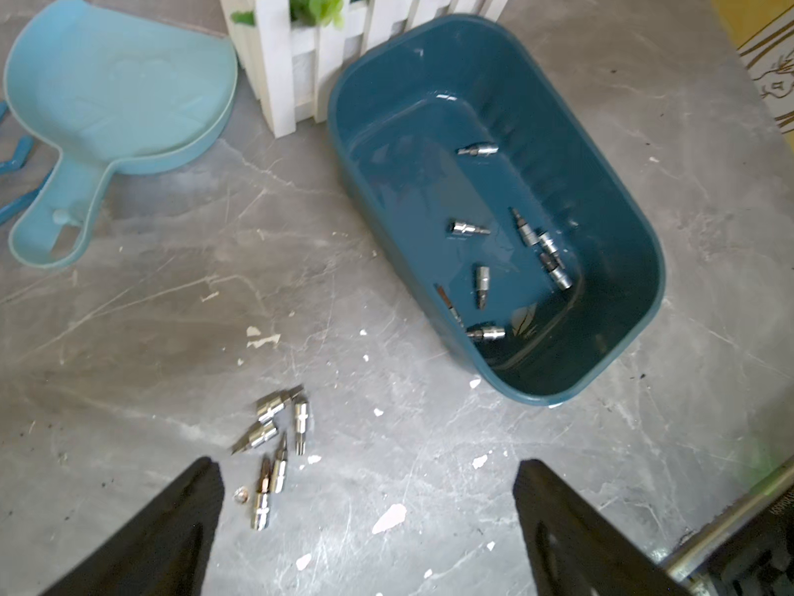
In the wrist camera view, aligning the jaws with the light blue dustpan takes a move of 7 in to the left and 4 in up.
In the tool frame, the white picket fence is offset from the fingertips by 2 in to the left, 5 in up and 7 in forward.
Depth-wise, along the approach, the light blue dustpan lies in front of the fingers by 9 in.
